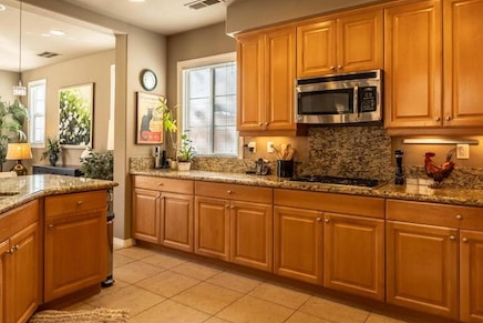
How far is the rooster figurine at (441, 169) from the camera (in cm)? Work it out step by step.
Edge pixels: (434, 153), (434, 182)
True span ≈ 21.8 cm
Span in pixels = 182 - 153 = 29 px
Focal length ≈ 360 px
Distance from the camera = focal length × true span / span in pixels = 360 × 21.8 / 29 = 270.6 cm
